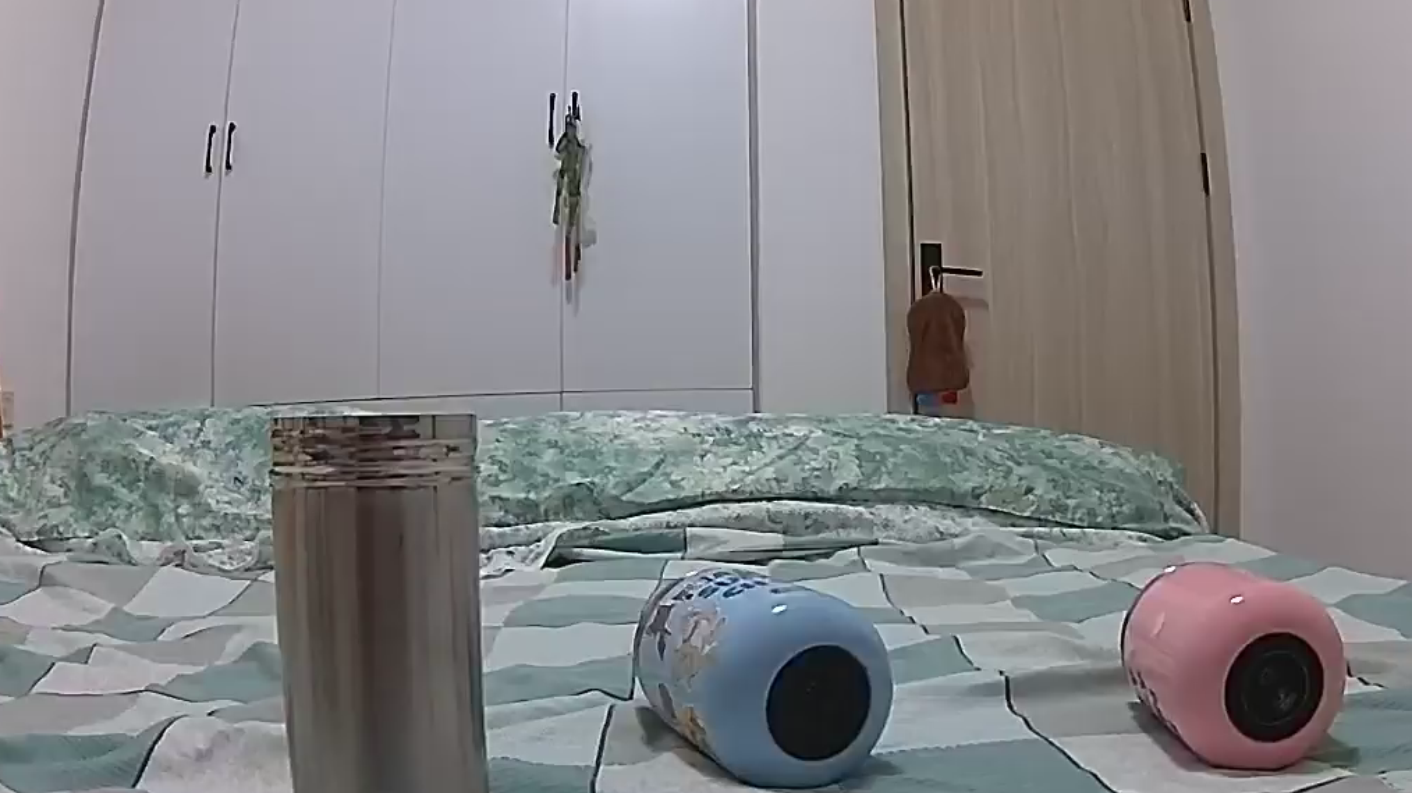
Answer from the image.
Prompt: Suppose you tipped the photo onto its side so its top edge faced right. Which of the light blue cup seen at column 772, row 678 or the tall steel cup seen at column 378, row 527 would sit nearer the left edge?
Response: the light blue cup

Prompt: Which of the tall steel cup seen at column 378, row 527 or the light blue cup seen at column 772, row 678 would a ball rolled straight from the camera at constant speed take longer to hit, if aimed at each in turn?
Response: the light blue cup

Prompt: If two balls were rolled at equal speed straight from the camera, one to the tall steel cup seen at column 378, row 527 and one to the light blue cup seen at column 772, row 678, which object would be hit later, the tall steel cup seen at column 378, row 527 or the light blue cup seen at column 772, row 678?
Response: the light blue cup

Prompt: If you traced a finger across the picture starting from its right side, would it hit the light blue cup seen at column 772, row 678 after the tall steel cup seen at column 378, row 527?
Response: no

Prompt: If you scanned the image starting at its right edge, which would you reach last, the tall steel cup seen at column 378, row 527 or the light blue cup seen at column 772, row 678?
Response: the tall steel cup

